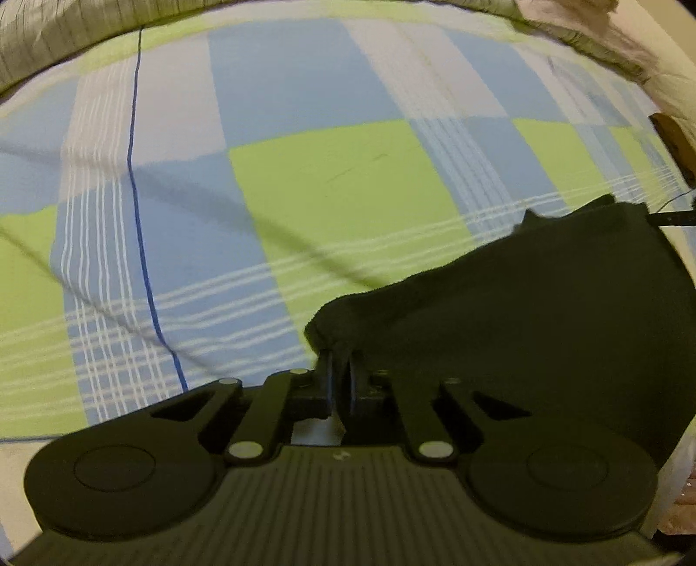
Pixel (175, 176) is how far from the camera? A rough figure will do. About 8 inches
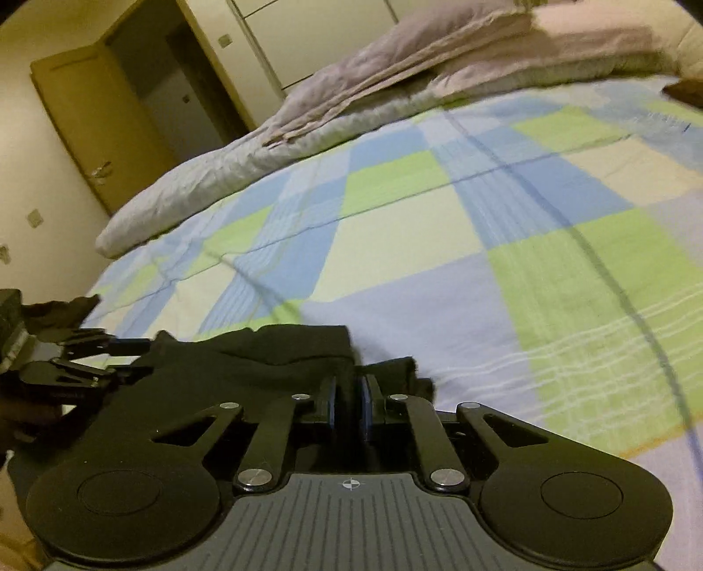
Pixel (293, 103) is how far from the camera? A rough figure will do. About 29 inches
